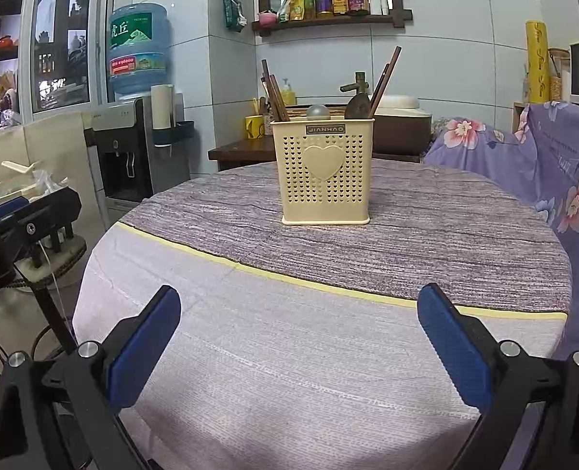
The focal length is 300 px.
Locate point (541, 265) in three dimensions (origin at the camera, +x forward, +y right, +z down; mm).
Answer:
(272, 314, 49)

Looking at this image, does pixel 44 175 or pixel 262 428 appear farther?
pixel 44 175

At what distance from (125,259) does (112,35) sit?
105.9 centimetres

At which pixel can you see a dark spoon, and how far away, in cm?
[356, 103], 38.8 cm

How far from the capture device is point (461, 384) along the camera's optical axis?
7.2 centimetres

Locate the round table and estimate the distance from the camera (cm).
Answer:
(278, 373), 21.0 cm

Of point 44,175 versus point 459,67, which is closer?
point 44,175

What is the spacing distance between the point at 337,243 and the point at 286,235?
0.075m

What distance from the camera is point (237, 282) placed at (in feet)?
1.061

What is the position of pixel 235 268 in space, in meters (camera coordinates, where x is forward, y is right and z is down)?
(0.349, -0.065, 0.040)

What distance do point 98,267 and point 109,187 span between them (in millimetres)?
977

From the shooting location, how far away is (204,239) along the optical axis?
1.390ft

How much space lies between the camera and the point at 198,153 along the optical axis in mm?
1218

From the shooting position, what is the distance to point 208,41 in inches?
38.31

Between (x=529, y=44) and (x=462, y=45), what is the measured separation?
1.088ft

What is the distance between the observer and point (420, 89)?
1.124 m

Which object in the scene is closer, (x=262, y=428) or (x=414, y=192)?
(x=262, y=428)

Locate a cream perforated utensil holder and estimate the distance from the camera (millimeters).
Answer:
(326, 174), 405 millimeters

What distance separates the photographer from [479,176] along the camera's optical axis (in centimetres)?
57.3

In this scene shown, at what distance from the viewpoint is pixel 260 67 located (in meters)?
1.336
